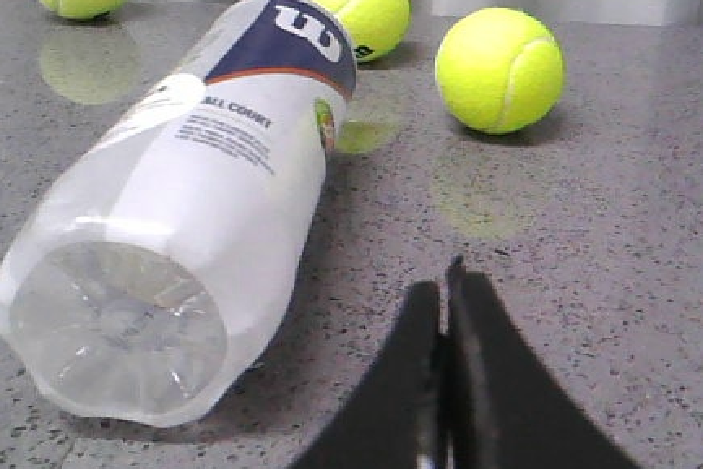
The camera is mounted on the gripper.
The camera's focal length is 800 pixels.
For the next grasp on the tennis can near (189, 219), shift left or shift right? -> Left
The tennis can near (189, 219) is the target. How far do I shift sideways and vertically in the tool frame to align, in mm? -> 66 millimeters to the left / 25 millimeters down
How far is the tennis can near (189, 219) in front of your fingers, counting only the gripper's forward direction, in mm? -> 84 millimeters
